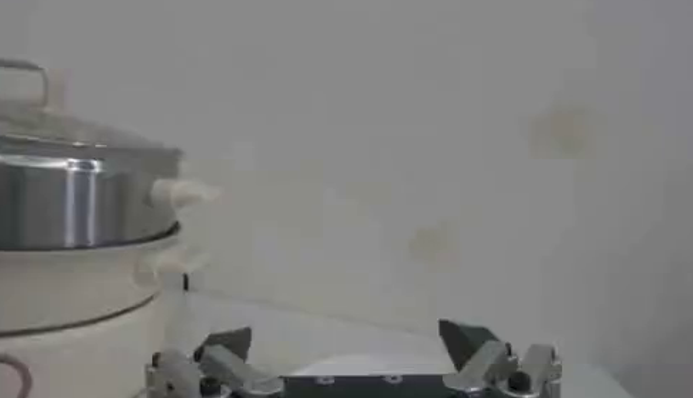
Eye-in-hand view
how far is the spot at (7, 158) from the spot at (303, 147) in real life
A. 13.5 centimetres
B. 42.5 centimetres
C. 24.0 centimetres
B.
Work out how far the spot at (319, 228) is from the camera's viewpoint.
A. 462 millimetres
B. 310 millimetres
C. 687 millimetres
C.
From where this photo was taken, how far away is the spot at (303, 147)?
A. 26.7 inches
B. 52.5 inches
A.
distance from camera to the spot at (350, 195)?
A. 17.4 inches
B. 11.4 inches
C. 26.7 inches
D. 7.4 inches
C.
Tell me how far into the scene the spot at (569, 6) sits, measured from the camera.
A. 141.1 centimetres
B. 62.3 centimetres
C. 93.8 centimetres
B.
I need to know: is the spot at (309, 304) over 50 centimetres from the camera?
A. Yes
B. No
A.
